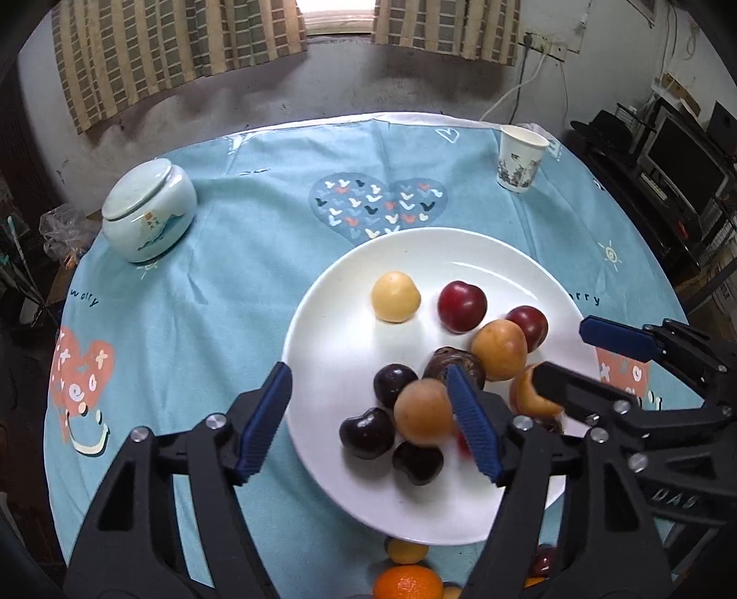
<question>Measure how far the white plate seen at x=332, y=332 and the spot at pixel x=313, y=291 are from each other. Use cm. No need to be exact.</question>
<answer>roughly 3 centimeters</answer>
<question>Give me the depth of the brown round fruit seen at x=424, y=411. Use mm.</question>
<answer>145 millimeters.</answer>
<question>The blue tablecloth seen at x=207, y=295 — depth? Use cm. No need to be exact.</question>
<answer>Depth: 24 centimeters.</answer>
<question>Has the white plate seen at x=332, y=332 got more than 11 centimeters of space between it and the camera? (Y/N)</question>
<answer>Y</answer>
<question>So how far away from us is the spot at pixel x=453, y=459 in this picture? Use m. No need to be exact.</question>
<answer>About 0.17 meters.</answer>
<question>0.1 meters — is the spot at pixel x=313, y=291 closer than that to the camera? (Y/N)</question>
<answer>N</answer>
